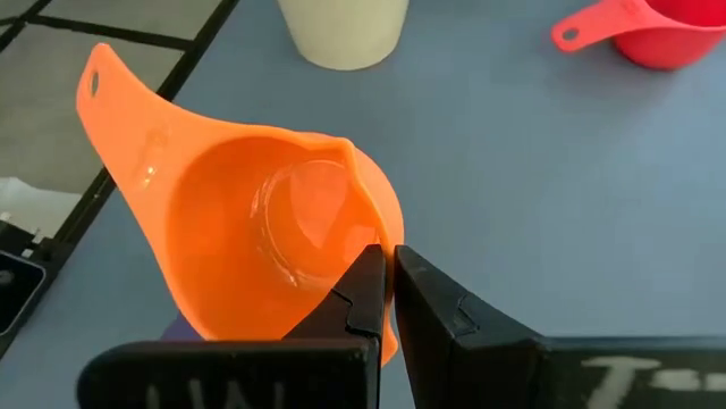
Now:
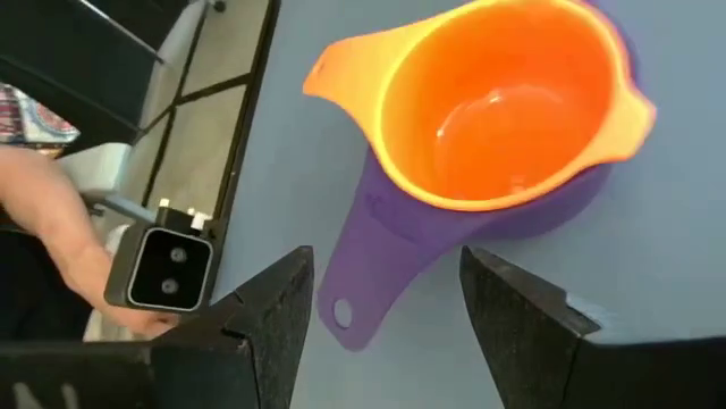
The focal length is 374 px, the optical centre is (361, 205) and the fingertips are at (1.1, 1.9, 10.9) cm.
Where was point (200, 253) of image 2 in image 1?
[29, 277]
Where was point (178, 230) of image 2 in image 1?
[11, 248]
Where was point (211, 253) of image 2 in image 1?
[43, 278]
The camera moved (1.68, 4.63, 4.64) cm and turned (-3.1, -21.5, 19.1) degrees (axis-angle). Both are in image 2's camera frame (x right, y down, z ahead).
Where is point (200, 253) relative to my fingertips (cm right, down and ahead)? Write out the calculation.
In image 1: (29, 277)
Lens distortion: small
With the camera's turn undone = (29, 277) rotated by (3.1, 21.5, -19.1) degrees = (252, 307)
Disparity in y = 307 - 253 = 54 px
Pixels from centre = 307 - 205 = 102 px
Depth = (focal length × move down - pixels from centre × move ahead) / disparity = (374 × 4.63 - 102 × 4.64) / 54 = (1731.62 - 473.28) / 54 = 1258.34 / 54 = 23.3 cm
Right of the camera = (x - centre x) × depth / focal length = (200 - 361) × 23.3 / 374 = -10.0 cm
Down from the camera = (y - centre y) × depth / focal length = (253 - 205) × 23.3 / 374 = 3.0 cm
From the fingertips = (right, down, depth) - fingertips = (-10.0, 3.0, 23.3) - (1.1, 1.9, 10.9) = (-11.1, 1.1, 12.4) cm
Would closing now pinch that exact spot? no
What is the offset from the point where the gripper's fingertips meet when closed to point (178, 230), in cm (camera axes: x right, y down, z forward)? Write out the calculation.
In image 1: (11, 248)
Lens distortion: small
With the camera's turn undone = (11, 248) rotated by (3.1, 21.5, -19.1) degrees = (234, 289)
Disparity in y = 289 - 230 = 59 px
Pixels from centre = 289 - 205 = 84 px
Depth = (focal length × move down - pixels from centre × move ahead) / disparity = (374 × 4.63 - 84 × 4.64) / 59 = (1731.62 - 389.76) / 59 = 1341.86 / 59 = 22.7 cm
Right of the camera = (x - centre x) × depth / focal length = (178 - 361) × 22.7 / 374 = -11.1 cm
Down from the camera = (y - centre y) × depth / focal length = (230 - 205) × 22.7 / 374 = 1.5 cm
From the fingertips = (right, down, depth) - fingertips = (-11.1, 1.5, 22.7) - (1.1, 1.9, 10.9) = (-12.2, -0.4, 11.8) cm
Would closing now pinch that exact spot? no
